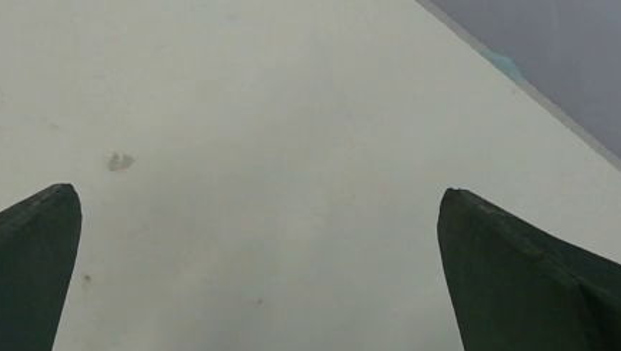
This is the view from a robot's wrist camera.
Q1. Q: distance between pixel (74, 287) and pixel (517, 258)? Measure in mm. Leave out the unit.
A1. 187

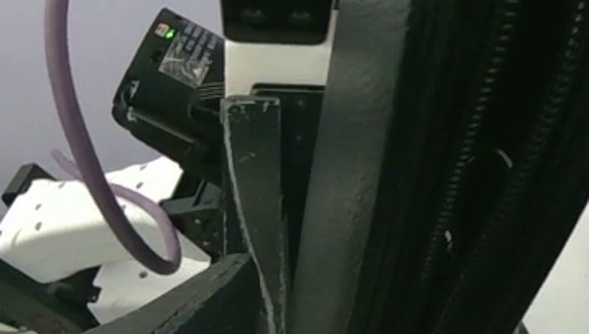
Q2. Q: distance between pixel (445, 4) and pixel (203, 168)? Measure in mm. Leave out the unit.
A2. 313

